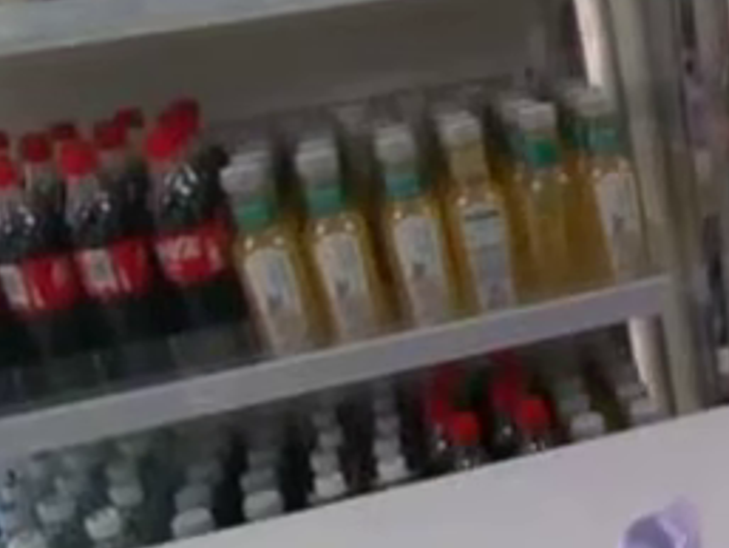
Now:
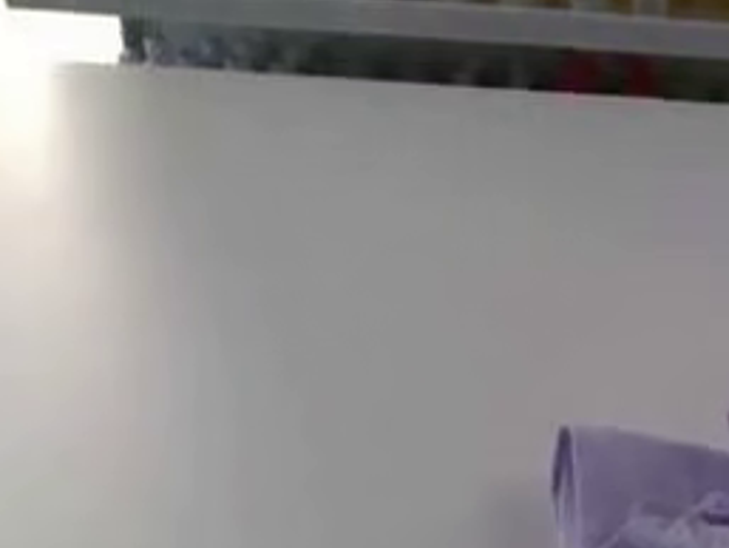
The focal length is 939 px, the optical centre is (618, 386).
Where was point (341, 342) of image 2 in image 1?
out of view
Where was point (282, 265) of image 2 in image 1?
out of view
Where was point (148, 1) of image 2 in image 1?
out of view
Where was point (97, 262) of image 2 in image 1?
out of view
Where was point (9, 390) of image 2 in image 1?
out of view
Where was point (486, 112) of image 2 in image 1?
[364, 535]
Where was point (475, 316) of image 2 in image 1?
out of view
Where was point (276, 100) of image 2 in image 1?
out of view
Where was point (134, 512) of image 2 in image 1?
out of view
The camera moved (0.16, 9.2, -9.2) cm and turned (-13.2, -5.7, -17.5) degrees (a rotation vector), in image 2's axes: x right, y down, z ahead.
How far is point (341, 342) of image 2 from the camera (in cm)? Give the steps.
Same point in image 1: out of view, so can't triangulate
Depth by eye ≈ 33.1 cm
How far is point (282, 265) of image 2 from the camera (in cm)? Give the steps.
Same point in image 1: out of view, so can't triangulate
Depth by eye ≈ 37.2 cm
